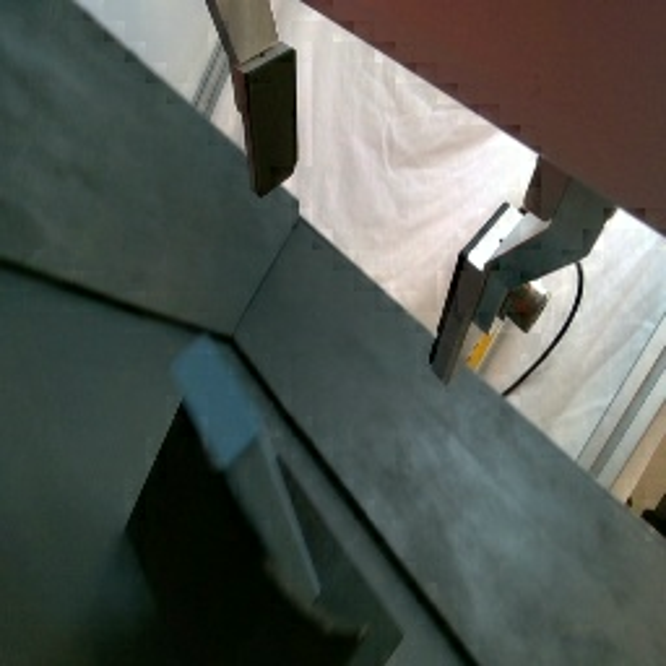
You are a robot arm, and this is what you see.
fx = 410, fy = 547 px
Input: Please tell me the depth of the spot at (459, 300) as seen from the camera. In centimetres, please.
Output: 11.7 centimetres
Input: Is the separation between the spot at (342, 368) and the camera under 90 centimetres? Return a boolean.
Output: True
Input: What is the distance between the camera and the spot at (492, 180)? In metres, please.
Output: 0.641 metres
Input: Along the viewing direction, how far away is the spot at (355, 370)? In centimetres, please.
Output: 47.9 centimetres
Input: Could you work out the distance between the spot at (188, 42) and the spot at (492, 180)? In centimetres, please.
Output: 73.3 centimetres
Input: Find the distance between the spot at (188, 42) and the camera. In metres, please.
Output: 0.941 metres
